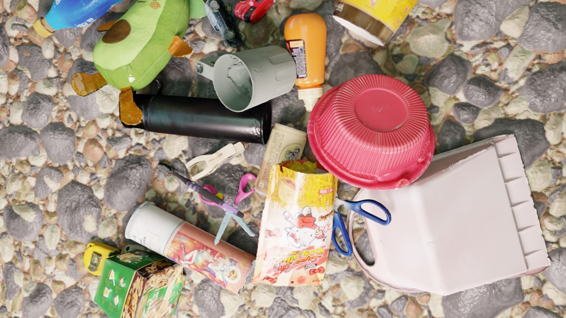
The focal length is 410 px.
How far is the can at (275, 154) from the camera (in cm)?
65.6
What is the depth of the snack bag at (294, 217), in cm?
62.8
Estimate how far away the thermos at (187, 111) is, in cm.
66.8
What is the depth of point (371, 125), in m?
0.551
